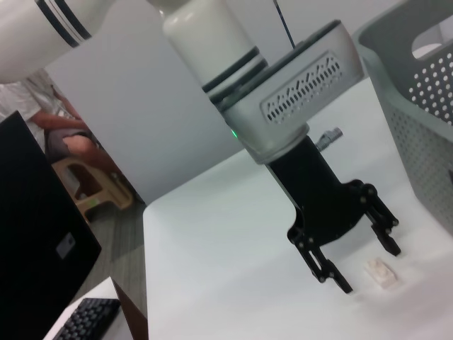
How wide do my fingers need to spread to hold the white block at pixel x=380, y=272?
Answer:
Around 2.0 centimeters
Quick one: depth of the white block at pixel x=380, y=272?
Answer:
Around 41.5 centimeters
